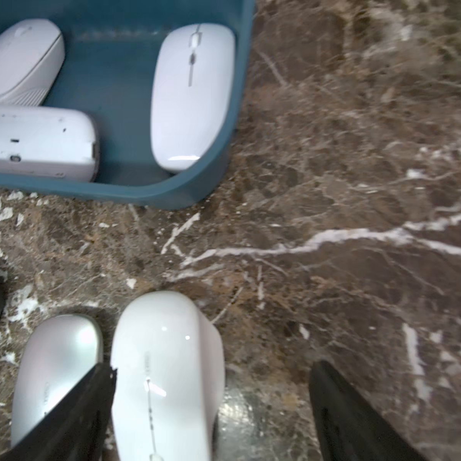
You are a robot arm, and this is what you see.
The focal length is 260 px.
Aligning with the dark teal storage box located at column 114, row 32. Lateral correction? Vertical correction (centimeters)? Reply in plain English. 8.3 cm left and 13.1 cm up, roughly.
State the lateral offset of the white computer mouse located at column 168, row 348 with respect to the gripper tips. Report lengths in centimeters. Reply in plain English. Close to 2.3 cm left.
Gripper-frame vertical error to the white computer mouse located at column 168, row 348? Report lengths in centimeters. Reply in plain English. Move 3.3 cm down.
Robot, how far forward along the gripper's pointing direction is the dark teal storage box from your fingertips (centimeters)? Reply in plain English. 20.7 cm along the approach axis.
